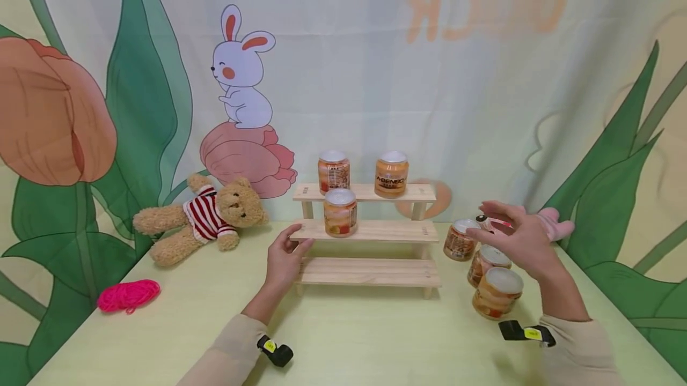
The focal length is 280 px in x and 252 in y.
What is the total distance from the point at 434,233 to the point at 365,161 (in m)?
0.239

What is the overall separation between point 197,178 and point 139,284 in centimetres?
28.4

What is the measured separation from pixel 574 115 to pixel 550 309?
0.452 meters

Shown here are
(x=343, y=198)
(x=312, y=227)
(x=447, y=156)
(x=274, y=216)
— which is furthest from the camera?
(x=274, y=216)

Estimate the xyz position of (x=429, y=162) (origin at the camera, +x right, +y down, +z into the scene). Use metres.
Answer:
(0.203, -0.081, 0.652)

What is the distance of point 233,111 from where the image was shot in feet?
1.968

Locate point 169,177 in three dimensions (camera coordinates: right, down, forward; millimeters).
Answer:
(-445, -45, 709)

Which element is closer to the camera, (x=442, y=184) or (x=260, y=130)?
(x=260, y=130)

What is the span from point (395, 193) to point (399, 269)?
0.556 feet

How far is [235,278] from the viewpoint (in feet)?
2.036

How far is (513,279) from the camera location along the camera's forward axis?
47.7 cm

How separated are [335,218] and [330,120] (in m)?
0.238

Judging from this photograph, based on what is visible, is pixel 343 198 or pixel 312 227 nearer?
pixel 343 198

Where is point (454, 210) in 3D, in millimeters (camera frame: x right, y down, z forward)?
(294, 51, 736)

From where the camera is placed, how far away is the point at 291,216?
2.537ft

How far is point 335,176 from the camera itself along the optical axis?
1.786 feet

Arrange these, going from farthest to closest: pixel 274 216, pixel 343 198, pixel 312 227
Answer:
pixel 274 216 > pixel 312 227 > pixel 343 198

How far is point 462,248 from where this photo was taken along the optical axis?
615mm

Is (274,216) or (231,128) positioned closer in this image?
(231,128)

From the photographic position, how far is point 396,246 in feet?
2.111

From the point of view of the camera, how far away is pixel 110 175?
0.594 m

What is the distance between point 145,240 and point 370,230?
1.828 feet

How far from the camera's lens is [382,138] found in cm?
61.4
